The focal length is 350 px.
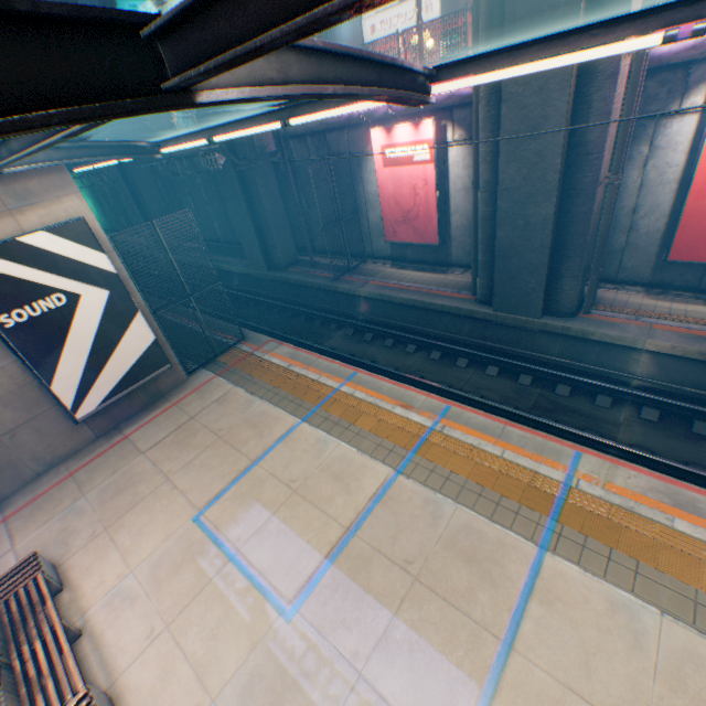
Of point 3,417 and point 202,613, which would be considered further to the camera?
point 3,417

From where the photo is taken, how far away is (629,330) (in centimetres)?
993

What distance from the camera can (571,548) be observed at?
5762 mm

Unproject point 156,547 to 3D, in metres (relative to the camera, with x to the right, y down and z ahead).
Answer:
(-3.98, 3.93, 7.13)

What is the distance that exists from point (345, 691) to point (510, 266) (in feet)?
34.8

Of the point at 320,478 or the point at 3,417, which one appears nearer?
the point at 320,478

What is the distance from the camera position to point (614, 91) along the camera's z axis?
781cm

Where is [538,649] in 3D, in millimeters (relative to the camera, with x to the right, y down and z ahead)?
(2540, 4048, 4824)

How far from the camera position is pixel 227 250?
2475cm

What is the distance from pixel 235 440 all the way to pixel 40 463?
210 inches

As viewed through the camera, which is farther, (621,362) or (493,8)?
(621,362)

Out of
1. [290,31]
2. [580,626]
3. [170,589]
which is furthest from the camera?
[170,589]

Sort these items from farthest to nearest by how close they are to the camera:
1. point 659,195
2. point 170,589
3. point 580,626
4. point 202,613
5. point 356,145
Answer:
point 356,145, point 659,195, point 170,589, point 202,613, point 580,626

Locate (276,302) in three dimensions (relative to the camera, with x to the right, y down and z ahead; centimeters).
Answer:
(-393, -257, 1811)

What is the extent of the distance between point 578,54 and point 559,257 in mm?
8005

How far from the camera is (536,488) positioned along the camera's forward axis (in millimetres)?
6695

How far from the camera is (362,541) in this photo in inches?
255

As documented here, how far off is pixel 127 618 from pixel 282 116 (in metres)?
8.87

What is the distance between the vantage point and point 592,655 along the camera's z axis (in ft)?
15.3

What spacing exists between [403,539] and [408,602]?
0.98 m

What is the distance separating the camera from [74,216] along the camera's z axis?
8719mm

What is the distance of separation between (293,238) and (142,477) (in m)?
15.6

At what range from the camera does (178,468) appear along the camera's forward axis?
8789 millimetres
